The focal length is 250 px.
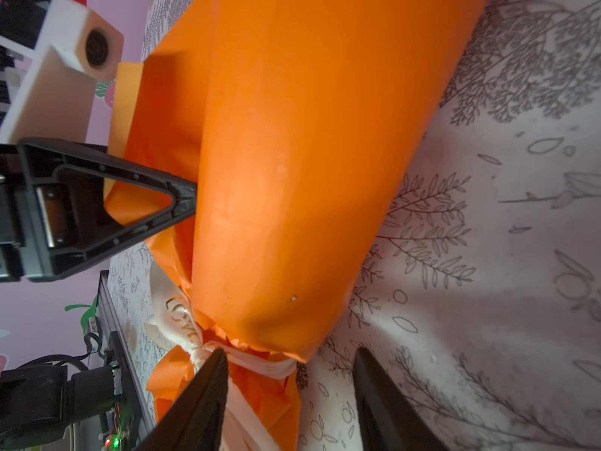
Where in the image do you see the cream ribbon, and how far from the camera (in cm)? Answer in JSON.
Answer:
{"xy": [184, 324], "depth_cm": 13.7}

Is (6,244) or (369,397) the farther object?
(6,244)

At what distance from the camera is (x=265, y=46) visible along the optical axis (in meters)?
0.069

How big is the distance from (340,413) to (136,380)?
1.243 feet

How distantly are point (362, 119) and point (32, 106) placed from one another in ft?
0.532

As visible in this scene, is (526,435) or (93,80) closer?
(526,435)

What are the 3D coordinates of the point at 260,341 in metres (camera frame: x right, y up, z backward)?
(-0.018, -0.048, -0.112)

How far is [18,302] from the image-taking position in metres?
0.527

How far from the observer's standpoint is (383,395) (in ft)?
0.234

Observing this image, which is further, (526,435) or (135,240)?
(135,240)

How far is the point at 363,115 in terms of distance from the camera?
0.241ft

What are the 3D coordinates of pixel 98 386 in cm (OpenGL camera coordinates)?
(-31.1, -23.2, -38.1)

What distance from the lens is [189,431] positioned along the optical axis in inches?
2.46

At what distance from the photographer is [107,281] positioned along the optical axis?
589mm

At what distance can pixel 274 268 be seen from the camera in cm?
9.6

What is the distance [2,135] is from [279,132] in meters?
0.140

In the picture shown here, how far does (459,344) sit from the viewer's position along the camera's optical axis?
0.103m

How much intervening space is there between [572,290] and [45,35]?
0.248 m
